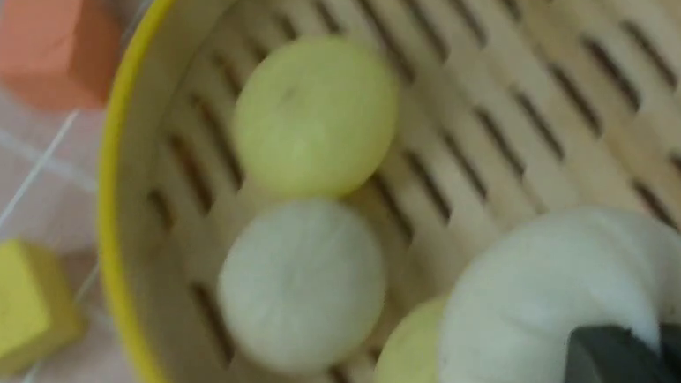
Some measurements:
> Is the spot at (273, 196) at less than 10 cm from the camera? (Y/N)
N
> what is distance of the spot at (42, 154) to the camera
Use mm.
approximately 319 mm
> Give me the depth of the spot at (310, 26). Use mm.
approximately 298 mm
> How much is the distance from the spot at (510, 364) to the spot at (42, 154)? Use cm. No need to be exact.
approximately 25 cm
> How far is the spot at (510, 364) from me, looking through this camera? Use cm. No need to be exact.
approximately 11 cm
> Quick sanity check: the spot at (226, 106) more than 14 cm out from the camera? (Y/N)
Y
